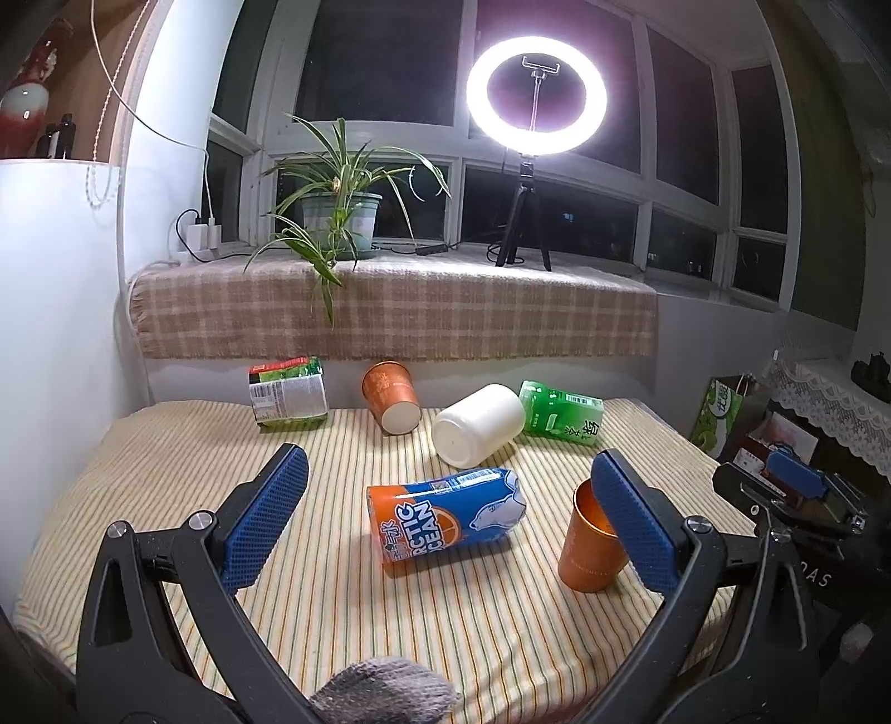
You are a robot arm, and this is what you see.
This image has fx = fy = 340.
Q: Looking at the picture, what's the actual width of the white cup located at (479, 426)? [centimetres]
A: The real width of the white cup located at (479, 426) is roughly 7.0 centimetres.
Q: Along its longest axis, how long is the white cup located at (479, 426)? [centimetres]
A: In the real world, the longest dimension of the white cup located at (479, 426) is about 11.6 centimetres.
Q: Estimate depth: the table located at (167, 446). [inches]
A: The table located at (167, 446) lies at roughly 12.6 inches from the camera.
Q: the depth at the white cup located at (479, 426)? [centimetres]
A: The estimated depth of the white cup located at (479, 426) from the camera is 35.2 centimetres.
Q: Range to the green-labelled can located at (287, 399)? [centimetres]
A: In this image, the depth of the green-labelled can located at (287, 399) is roughly 38.3 centimetres.
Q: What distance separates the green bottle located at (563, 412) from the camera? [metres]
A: Along the camera's viewing axis, the green bottle located at (563, 412) is 0.418 metres out.
